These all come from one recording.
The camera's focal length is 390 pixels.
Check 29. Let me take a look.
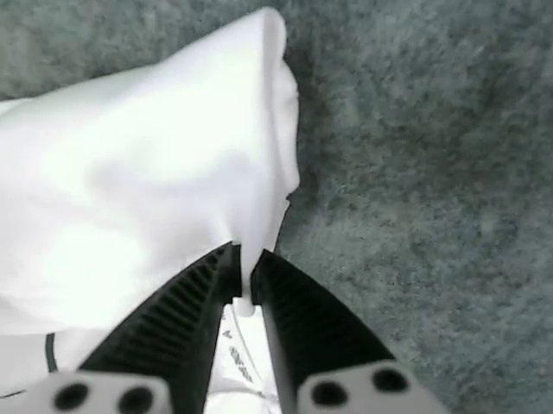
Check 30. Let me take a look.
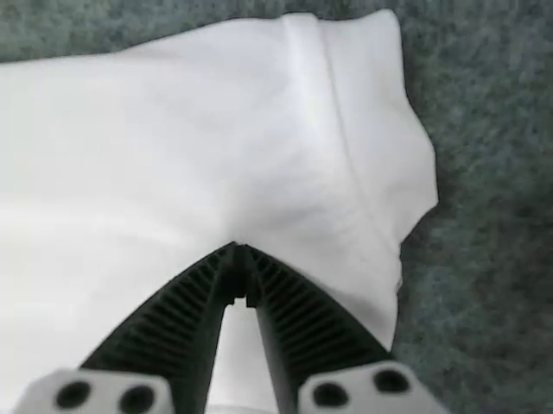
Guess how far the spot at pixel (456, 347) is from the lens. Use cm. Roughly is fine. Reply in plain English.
Along the camera's viewing axis, the spot at pixel (456, 347) is 12 centimeters out.
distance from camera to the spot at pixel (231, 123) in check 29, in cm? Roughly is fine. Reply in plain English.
The z-distance from the camera to the spot at pixel (231, 123) in check 29 is 11 centimeters.
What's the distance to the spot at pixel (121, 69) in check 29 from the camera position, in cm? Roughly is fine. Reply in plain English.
From the lens, the spot at pixel (121, 69) in check 29 is about 11 centimeters away.
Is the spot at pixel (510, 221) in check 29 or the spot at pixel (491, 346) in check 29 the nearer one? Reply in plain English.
In the comparison between the spot at pixel (510, 221) in check 29 and the spot at pixel (491, 346) in check 29, the closer to the camera is the spot at pixel (510, 221) in check 29.
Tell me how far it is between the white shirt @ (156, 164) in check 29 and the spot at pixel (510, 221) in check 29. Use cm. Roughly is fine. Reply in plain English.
Measured in 3D, the distance from the white shirt @ (156, 164) in check 29 to the spot at pixel (510, 221) in check 29 is 11 centimeters.
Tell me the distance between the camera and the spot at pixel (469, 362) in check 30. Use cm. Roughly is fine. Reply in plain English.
The camera's distance to the spot at pixel (469, 362) in check 30 comes out to 12 centimeters.
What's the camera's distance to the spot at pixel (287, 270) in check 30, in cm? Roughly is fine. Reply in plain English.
The z-distance from the camera to the spot at pixel (287, 270) in check 30 is 11 centimeters.
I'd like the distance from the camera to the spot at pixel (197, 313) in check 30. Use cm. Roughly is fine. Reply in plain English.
The spot at pixel (197, 313) in check 30 has a depth from the camera of 10 centimeters.
